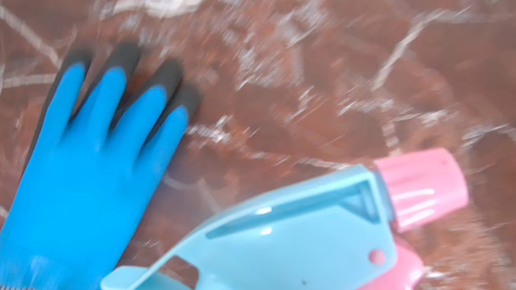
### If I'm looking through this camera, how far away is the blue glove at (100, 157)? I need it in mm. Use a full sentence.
The blue glove at (100, 157) appears at a camera distance of 219 millimeters.

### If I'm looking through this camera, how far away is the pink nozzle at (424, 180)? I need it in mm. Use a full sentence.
The pink nozzle at (424, 180) appears at a camera distance of 64 millimeters.

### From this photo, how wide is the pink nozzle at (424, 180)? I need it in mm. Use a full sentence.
A grasp on the pink nozzle at (424, 180) requires a jaw opening of about 15 millimeters.

